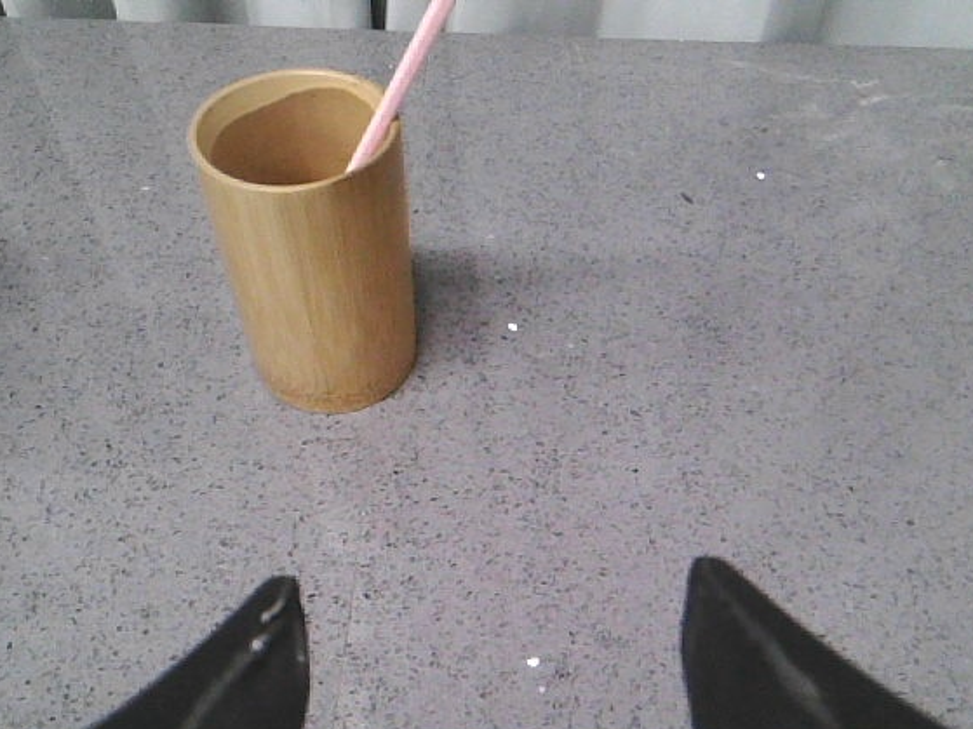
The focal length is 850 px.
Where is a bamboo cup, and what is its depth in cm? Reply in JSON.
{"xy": [314, 235], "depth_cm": 31.7}
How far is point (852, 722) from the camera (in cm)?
7.5
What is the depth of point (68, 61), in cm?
59.9
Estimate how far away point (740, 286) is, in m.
0.470
